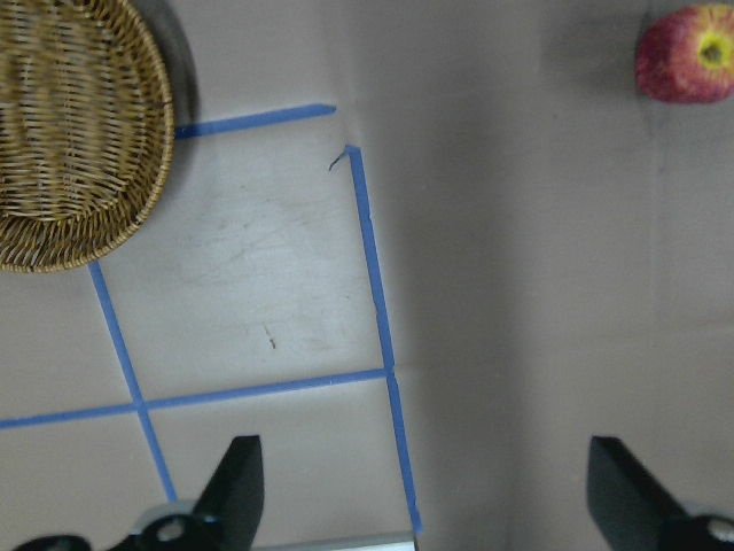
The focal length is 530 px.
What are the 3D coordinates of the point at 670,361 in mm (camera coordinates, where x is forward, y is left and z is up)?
(482, -271, -79)

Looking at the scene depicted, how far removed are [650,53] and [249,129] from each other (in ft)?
0.98

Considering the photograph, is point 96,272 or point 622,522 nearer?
point 622,522

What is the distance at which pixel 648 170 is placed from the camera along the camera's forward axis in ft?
1.41

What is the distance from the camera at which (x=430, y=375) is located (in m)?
0.49

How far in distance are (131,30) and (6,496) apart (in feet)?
1.53

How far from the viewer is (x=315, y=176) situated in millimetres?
429

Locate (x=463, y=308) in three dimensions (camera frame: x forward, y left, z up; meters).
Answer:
(0.465, -0.080, -0.030)

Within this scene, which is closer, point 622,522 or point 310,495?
point 622,522

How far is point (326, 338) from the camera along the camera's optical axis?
47.3 cm

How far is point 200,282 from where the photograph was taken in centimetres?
45.7

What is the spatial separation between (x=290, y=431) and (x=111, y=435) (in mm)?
171

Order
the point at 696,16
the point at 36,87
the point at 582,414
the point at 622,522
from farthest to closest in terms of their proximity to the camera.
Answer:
1. the point at 582,414
2. the point at 36,87
3. the point at 696,16
4. the point at 622,522

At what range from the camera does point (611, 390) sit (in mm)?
492

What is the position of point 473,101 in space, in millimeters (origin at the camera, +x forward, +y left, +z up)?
(411, -78, 134)

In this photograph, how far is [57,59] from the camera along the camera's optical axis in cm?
39.5

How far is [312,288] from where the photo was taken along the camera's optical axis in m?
0.46

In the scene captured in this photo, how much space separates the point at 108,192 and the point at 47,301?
11.8 centimetres

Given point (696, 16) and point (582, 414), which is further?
point (582, 414)

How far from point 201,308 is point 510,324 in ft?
0.90

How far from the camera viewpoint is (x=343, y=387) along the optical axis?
489 mm

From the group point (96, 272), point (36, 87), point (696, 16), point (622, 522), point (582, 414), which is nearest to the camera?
point (622, 522)

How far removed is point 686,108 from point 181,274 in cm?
43.1
